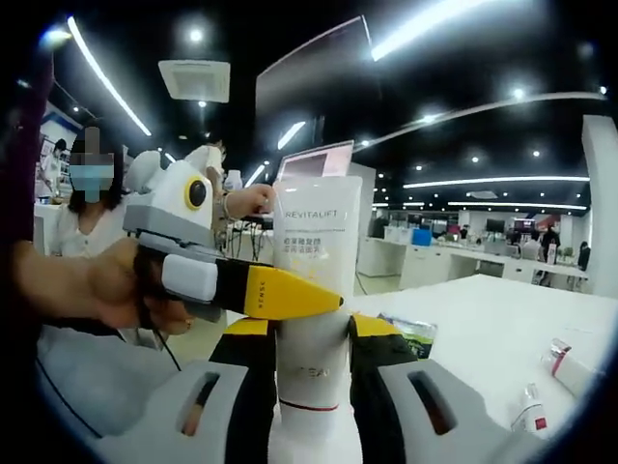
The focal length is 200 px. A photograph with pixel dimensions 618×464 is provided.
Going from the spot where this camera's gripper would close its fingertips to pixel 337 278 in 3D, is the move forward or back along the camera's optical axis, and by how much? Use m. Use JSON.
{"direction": "back", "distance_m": 0.025}

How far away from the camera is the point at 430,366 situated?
0.171 ft

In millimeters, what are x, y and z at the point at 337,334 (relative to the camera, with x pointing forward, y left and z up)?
(100, -13, -59)

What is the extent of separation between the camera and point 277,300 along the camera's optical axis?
9.5 centimetres

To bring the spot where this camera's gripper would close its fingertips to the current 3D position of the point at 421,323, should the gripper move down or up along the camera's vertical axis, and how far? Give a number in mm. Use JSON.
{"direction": "down", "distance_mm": 126}

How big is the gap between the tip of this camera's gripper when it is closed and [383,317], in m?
0.270

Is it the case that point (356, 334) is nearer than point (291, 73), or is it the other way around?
point (356, 334)

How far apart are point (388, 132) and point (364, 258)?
240.4cm

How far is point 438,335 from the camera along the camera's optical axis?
264 millimetres

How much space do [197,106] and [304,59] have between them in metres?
3.228

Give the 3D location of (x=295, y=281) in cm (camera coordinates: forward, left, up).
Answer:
(9.6, 0.8, -2.6)

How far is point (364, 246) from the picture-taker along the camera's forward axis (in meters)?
3.831

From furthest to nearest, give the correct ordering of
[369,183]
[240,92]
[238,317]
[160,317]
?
[369,183], [240,92], [238,317], [160,317]

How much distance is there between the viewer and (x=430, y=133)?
288.8 cm

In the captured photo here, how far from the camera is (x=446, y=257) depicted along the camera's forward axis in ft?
7.049

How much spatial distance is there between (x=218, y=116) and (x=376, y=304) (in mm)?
3887

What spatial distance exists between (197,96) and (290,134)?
1980 millimetres

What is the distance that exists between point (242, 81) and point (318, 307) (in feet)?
9.834

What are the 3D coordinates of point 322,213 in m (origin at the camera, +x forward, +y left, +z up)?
(0.102, -0.005, 0.007)

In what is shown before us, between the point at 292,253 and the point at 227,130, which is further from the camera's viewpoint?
the point at 227,130

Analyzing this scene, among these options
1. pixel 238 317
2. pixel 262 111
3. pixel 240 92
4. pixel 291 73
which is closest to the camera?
pixel 238 317

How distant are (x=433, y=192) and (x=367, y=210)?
2.056 m

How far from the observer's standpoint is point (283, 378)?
99mm

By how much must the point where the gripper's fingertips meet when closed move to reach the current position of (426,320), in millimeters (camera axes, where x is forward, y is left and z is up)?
(202, -213, -129)

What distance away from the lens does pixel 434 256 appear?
2.335 metres

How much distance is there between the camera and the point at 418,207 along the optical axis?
502.0 cm

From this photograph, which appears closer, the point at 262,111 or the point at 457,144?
the point at 262,111
